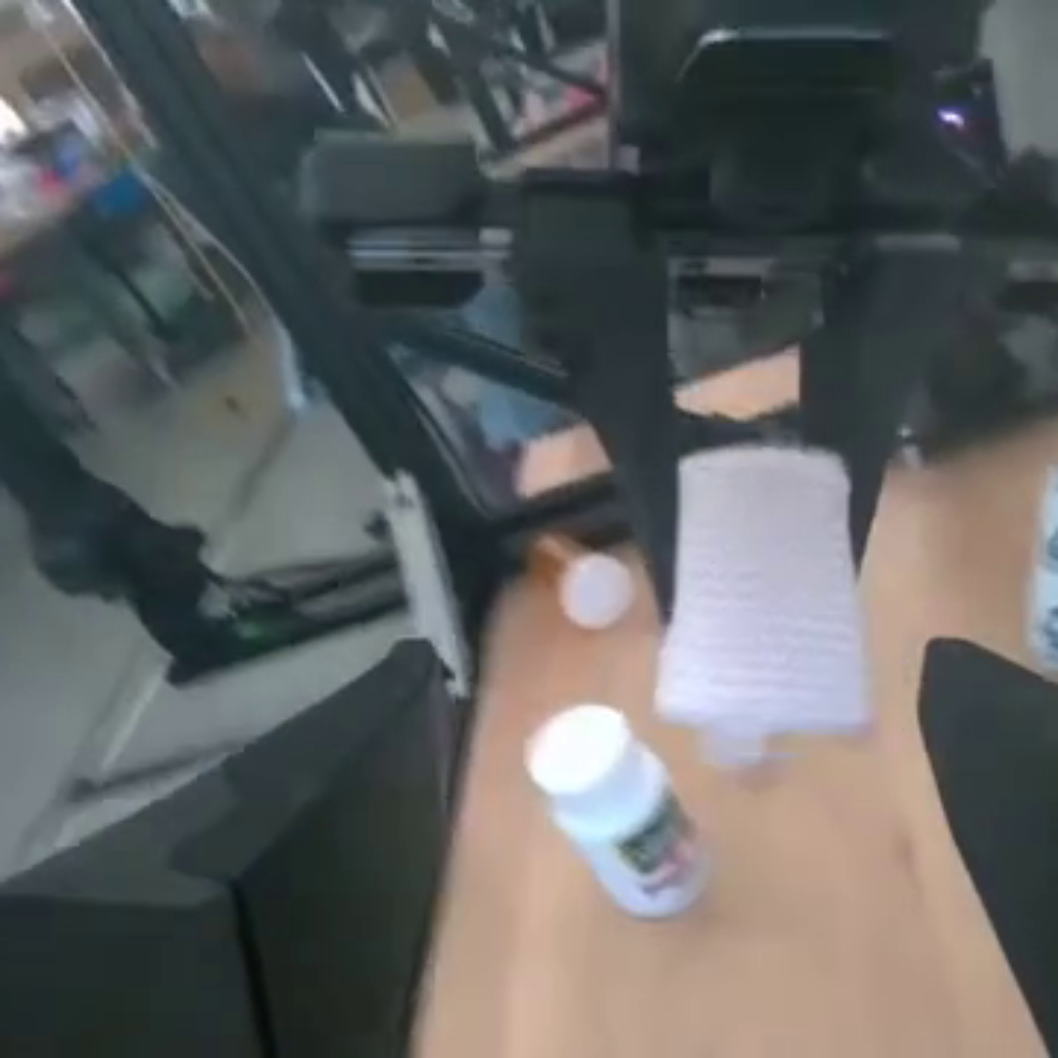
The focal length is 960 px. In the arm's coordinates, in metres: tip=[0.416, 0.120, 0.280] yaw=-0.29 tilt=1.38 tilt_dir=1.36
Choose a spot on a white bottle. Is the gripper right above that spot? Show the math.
White bottle: pixel (615, 809)
Spot straight below the gripper: below the image
Gap right in the image ≈ -0.103 m
Gap up in the image ≈ 0.184 m
Image right, in the arm's axes = (cos(yaw), sin(yaw)) = (cos(-0.29), sin(-0.29)) = (0.958, -0.286)
Image up, in the arm's axes = (-sin(yaw), cos(yaw)) = (0.286, 0.958)
Move = gap right × image right + gap up × image up = -0.103 × (0.958, -0.286) + 0.184 × (0.286, 0.958) = (-0.046, 0.206) m
New position = tip + move = (0.416, 0.120) + (-0.046, 0.206) = (0.370, 0.326) m
Length of the move = √((-0.046)² + 0.206²) = 0.211 m
Lined up (within 0.02 m)? 0.211 ≥ 0.02, so no
